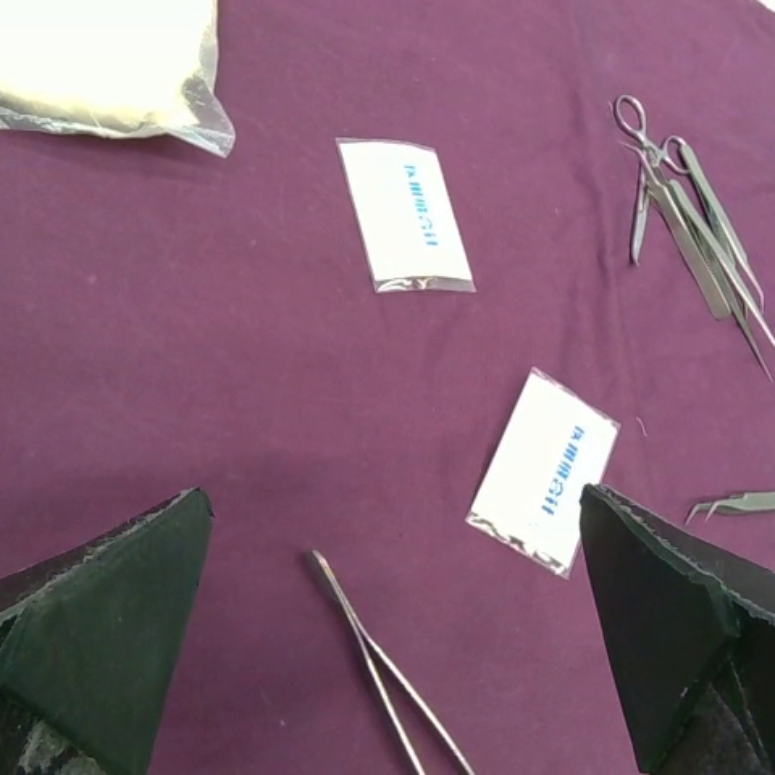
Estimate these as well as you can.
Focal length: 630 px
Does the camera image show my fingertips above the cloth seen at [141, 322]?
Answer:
No.
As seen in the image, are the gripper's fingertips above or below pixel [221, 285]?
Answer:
Below.
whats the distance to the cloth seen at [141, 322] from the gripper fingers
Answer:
Approximately 109 mm.
